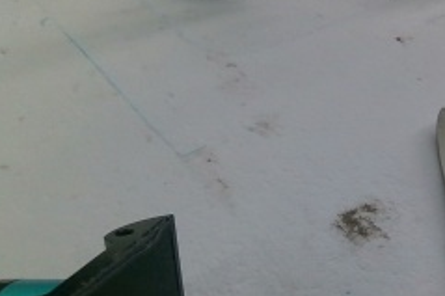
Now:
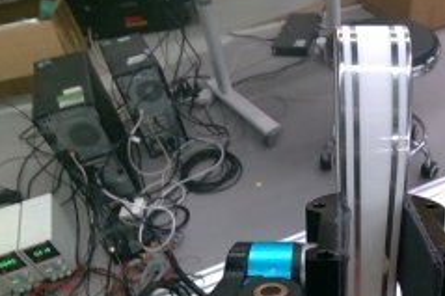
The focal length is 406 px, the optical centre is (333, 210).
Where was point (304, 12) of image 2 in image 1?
out of view
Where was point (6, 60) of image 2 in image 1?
out of view
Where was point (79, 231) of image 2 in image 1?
out of view
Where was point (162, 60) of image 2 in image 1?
out of view
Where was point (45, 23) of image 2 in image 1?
out of view
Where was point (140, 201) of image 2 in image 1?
out of view
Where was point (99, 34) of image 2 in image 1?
out of view
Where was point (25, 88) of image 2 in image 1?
out of view
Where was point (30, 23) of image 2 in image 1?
out of view
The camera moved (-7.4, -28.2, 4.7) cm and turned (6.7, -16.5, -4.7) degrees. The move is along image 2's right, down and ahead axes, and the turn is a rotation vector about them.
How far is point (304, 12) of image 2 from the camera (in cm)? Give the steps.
In image 1: out of view, so can't triangulate
Depth by eye ≈ 226.8 cm
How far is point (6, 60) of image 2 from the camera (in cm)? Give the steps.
In image 1: out of view, so can't triangulate
Depth by eye ≈ 185.2 cm
